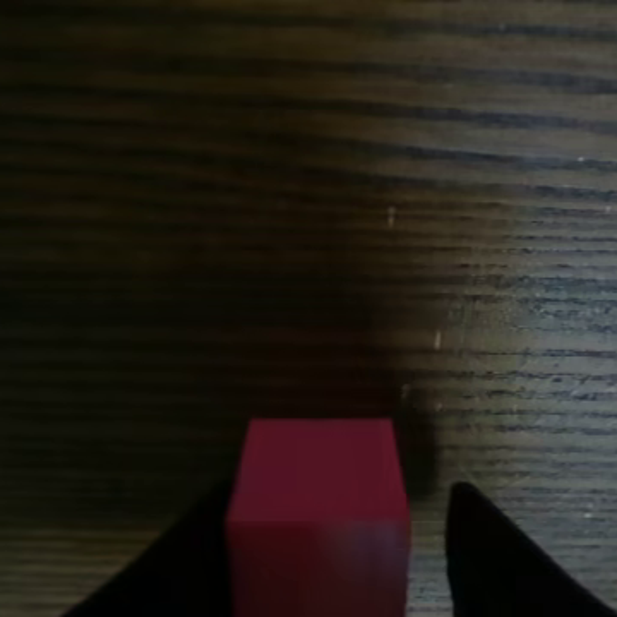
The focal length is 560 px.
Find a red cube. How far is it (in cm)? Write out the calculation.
Position in the image: (319, 506)
Edge pixels: (228, 518), (408, 518)
Size in the image = 408 - 228 = 180 px
Physical size ≈ 2.5 cm
Depth = focal length * physical size / size in the image = 560 * 2.5 / 180 = 7.8 cm
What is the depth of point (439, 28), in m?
0.08
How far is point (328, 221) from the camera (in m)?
0.09
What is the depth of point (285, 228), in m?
0.09
